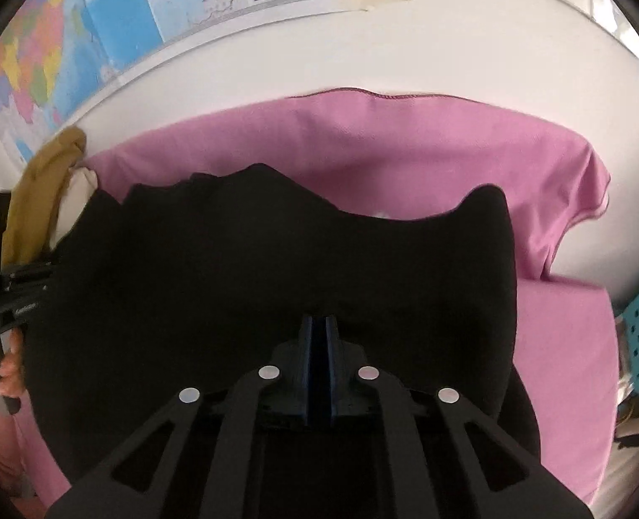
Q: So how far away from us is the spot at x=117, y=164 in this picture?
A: Roughly 9.5 inches.
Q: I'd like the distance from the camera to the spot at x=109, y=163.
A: That's 9.5 inches.
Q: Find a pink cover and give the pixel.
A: x=401, y=156
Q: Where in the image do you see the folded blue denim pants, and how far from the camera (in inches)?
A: I'd need a view that shows the folded blue denim pants, and this one doesn't.
